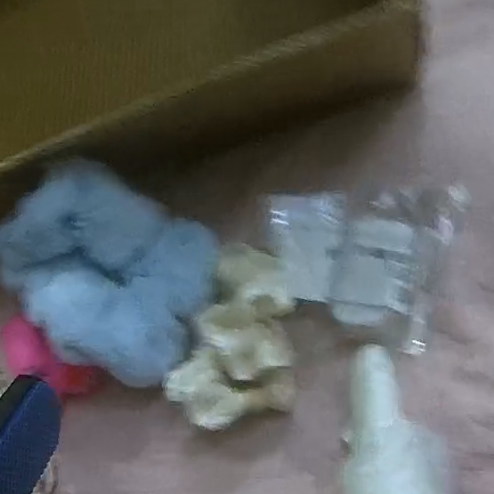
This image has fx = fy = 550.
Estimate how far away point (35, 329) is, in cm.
21.1
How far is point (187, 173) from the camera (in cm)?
24.5
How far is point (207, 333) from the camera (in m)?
0.169
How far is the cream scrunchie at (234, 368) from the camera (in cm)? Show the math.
Actual size ~ 5.7 cm
Edge pixels: (211, 430), (283, 273)
Apparent size = sqrt((283 - 211)**2 + (430 - 273)**2) = 173 px
Distance from the camera = focal length * actual size / apparent size = 550 * 5.7 / 173 = 18.1 cm
